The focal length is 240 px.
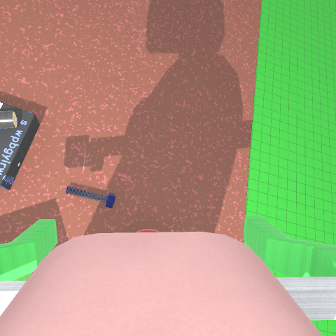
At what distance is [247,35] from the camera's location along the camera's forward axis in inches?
14.16

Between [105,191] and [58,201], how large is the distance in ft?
0.147

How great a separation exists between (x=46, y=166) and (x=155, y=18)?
24.0cm

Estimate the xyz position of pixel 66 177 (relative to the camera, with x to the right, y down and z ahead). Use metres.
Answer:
(-0.099, 0.009, 0.226)

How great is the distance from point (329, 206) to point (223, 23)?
50.44 inches

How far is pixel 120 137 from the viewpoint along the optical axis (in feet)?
0.838

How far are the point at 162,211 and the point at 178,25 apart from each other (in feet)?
0.819

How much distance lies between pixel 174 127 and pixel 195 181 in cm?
6.6

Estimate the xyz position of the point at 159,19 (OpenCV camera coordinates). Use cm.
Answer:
(-1.1, -19.7, 31.8)

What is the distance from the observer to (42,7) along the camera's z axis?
0.886 ft

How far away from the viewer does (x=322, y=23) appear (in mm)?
1751

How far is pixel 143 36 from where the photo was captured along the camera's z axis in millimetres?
302

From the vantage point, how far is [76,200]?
0.223 metres

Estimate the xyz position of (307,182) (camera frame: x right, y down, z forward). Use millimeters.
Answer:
(723, 79, 1308)

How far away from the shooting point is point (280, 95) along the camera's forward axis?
4.692ft

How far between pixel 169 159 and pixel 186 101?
81mm

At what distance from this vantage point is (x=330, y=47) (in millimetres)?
1694

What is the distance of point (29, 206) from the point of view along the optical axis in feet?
0.686
